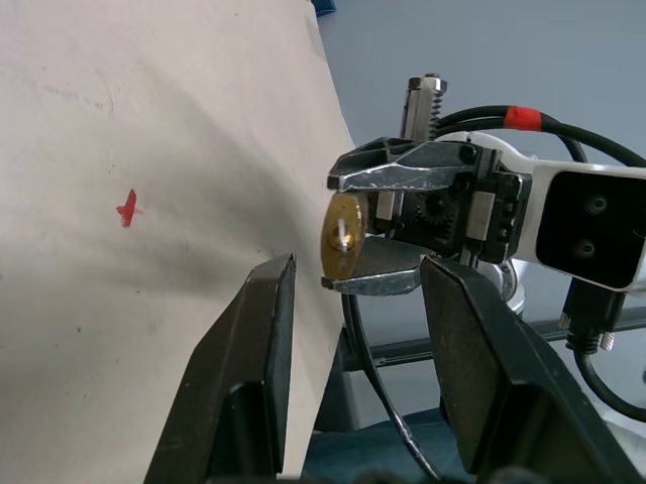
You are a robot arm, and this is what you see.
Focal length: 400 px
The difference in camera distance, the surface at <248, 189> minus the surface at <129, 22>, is 7.3cm.
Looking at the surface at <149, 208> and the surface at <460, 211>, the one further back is the surface at <460, 211>.
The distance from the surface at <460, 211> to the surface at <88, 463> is 14.9cm.
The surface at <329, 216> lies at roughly 11.3cm from the camera.
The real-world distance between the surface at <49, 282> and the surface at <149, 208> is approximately 4.7cm.
